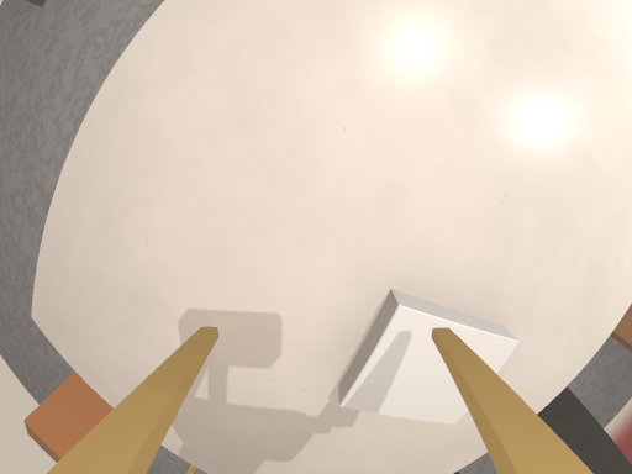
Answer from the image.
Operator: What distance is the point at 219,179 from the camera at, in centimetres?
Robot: 16.3 centimetres
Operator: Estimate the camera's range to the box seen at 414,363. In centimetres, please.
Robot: 15.8 centimetres
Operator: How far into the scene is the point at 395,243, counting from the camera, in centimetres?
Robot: 16.6 centimetres
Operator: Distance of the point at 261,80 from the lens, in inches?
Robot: 5.8 inches
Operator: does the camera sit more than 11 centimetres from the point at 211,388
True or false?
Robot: true
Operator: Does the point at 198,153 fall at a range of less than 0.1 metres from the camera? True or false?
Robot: false
